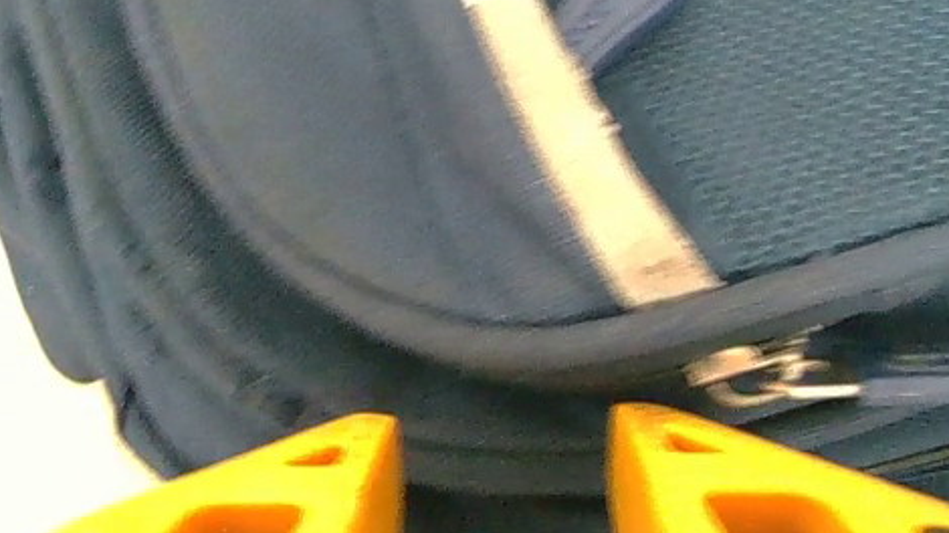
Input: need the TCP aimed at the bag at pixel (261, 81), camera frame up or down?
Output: Up, in the camera frame.
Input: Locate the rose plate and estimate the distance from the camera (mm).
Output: I'd need a view that shows the rose plate, and this one doesn't.
